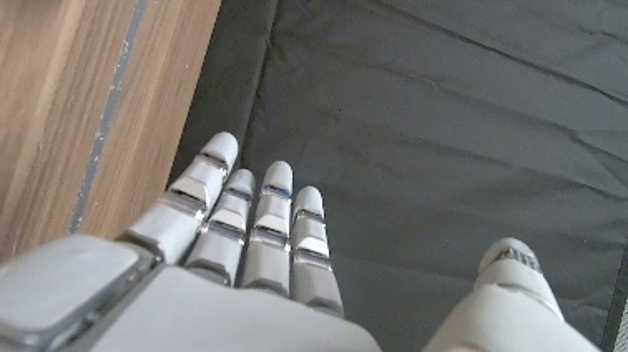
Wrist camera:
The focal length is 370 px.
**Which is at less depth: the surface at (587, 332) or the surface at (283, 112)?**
The surface at (283, 112).

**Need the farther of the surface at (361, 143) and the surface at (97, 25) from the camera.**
The surface at (361, 143) is deeper.

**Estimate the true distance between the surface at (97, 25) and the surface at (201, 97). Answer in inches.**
That's roughly 12.7 in.

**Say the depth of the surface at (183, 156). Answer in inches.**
Its depth is about 21.8 in.

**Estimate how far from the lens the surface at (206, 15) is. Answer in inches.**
19.8 in.

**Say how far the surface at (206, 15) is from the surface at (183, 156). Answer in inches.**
Roughly 7.3 in in a straight line.

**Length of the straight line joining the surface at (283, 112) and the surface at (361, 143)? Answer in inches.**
Estimated: 5.3 in.

